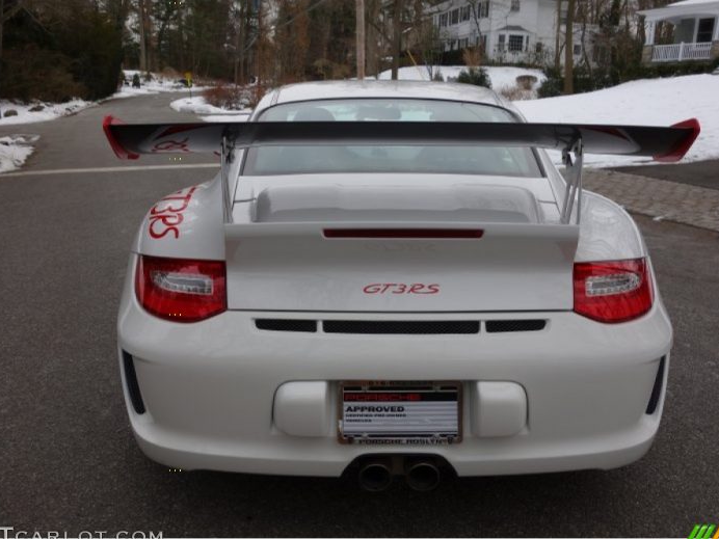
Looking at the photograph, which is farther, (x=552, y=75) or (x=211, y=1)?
(x=211, y=1)

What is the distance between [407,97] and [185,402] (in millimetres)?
2021

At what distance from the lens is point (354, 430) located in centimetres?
204

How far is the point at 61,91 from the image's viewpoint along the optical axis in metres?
31.8

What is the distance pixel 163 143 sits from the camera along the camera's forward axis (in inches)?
91.7

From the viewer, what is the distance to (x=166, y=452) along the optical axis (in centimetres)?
215

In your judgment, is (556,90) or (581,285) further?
(556,90)

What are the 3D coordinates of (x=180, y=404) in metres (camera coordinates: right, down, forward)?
(-0.55, 0.41, 2.09)

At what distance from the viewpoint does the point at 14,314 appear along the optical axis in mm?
4498

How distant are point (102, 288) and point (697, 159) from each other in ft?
35.8

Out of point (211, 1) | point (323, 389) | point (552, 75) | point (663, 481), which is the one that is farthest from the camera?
point (211, 1)

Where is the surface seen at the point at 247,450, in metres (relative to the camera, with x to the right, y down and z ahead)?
(-0.34, 0.55, 2.08)

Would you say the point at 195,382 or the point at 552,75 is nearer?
the point at 195,382

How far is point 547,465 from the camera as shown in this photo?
2084mm

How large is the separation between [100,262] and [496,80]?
127 ft

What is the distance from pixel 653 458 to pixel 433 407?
4.16ft

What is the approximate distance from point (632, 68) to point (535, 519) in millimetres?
33114

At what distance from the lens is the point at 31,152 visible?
14385mm

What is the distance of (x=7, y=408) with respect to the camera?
318 cm

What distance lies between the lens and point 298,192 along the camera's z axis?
244 centimetres

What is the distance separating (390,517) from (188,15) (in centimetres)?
7495

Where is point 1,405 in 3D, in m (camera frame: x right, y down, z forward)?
(-1.67, 0.64, 3.21)

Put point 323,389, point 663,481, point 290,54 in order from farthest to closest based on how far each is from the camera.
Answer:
point 290,54 > point 663,481 > point 323,389
